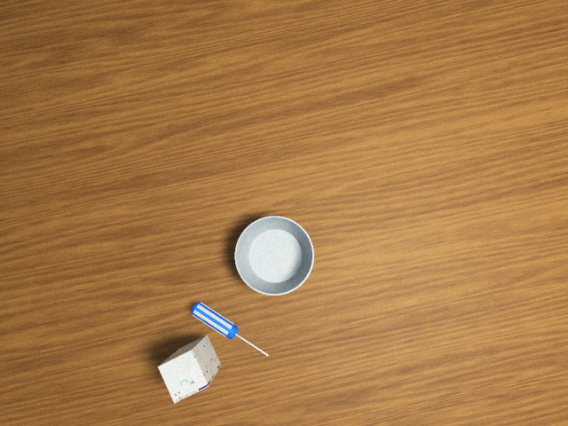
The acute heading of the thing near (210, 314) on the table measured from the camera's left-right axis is 32°.
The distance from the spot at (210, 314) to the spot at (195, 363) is 10.7 cm.
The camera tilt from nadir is 6°.
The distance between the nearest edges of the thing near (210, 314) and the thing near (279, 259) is 6.7 cm.
